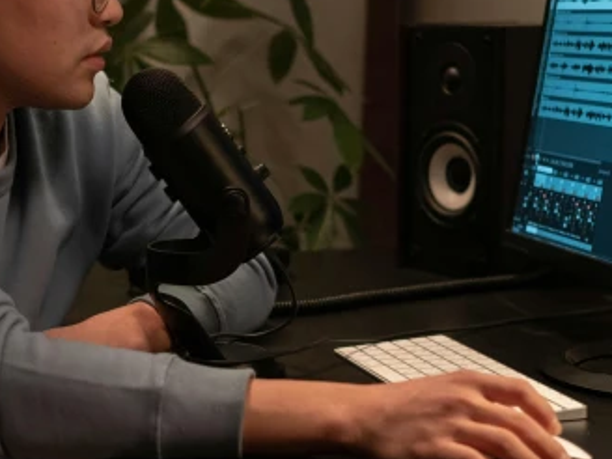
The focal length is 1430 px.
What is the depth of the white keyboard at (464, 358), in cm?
139.8
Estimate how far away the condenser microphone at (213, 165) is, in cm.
138.1
